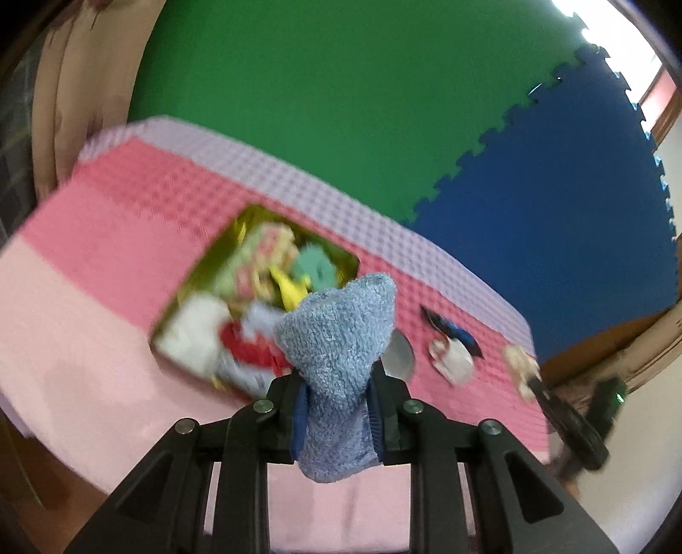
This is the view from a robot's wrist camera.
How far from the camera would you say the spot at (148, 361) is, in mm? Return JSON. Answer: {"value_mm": 197}
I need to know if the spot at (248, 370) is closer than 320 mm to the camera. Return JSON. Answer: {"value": true}
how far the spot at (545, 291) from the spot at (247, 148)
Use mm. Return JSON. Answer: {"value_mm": 875}
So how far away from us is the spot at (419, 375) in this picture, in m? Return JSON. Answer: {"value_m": 0.355}
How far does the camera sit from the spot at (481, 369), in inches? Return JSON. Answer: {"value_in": 17.2}
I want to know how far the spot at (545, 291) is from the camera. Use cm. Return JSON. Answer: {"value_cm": 61.0}
